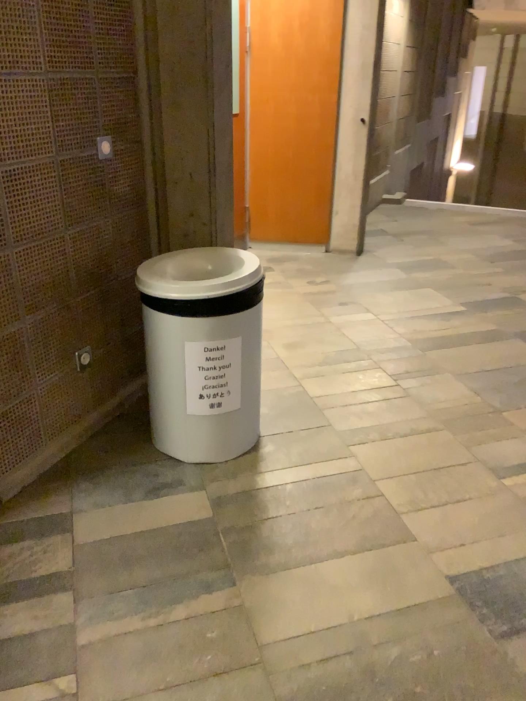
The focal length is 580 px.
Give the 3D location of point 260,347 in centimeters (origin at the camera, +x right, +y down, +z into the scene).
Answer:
(-1, 3, 310)

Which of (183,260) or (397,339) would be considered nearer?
(183,260)

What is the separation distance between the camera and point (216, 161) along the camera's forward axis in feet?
7.68

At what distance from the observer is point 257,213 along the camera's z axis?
15.6 feet

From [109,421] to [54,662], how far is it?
1.10 m

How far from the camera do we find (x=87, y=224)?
2152 millimetres

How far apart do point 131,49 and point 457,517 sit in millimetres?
2060

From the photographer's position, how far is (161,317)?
1984 mm

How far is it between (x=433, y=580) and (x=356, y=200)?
3.36 meters

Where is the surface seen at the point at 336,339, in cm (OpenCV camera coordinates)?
(42, -2, 325)

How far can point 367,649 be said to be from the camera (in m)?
1.51

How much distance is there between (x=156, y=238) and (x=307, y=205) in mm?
2377

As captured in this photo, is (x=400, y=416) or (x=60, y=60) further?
(x=400, y=416)

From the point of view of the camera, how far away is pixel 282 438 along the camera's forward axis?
2375mm

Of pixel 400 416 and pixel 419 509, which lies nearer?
pixel 419 509

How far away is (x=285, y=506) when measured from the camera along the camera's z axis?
200cm

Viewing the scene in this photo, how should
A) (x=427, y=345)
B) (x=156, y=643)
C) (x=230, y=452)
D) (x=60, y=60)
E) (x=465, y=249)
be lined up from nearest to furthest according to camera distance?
(x=156, y=643) → (x=60, y=60) → (x=230, y=452) → (x=427, y=345) → (x=465, y=249)

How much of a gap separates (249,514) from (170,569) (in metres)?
0.34

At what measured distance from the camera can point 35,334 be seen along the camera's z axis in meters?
2.01

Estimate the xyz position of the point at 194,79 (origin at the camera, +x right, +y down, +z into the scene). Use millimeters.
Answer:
(-250, -977, 2162)

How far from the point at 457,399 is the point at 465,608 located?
3.85 feet

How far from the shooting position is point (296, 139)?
4496mm

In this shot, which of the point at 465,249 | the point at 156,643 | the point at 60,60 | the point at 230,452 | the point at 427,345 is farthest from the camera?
the point at 465,249
